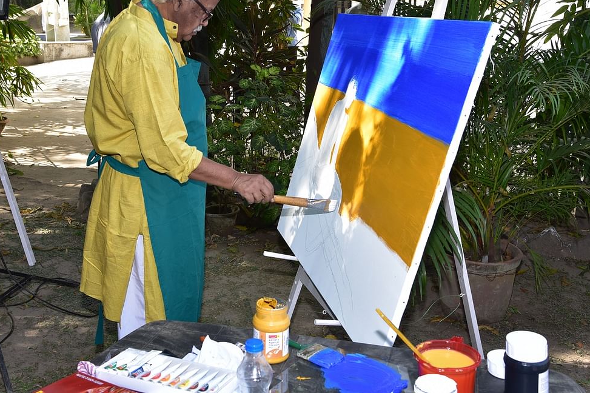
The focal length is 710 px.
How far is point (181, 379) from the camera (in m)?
1.466
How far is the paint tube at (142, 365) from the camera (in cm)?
152.4
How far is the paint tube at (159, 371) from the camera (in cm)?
148.5
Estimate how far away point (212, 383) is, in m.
1.431
